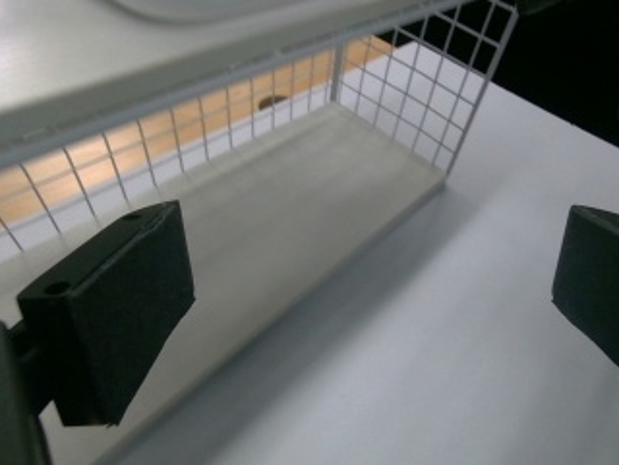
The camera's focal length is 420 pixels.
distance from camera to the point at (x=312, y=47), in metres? That's 0.162 metres.
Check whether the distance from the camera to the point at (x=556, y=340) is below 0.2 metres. no
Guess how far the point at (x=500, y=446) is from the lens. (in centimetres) About 25.0 centimetres from the camera.
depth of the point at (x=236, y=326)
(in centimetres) Maybe 27.6 centimetres.
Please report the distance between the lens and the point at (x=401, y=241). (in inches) Depth: 14.0 inches.
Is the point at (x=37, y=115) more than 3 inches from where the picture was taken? yes
